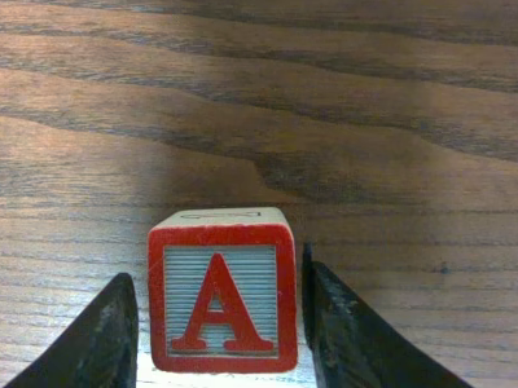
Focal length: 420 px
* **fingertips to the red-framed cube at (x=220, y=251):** 1.9 centimetres.
